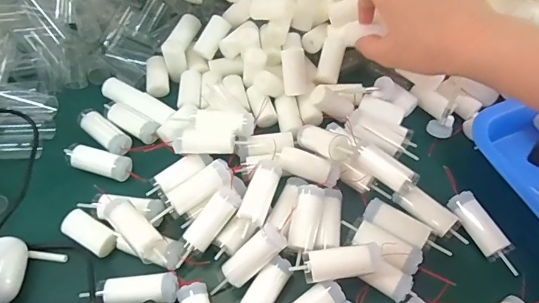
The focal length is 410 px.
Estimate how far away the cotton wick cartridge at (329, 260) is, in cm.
28.2
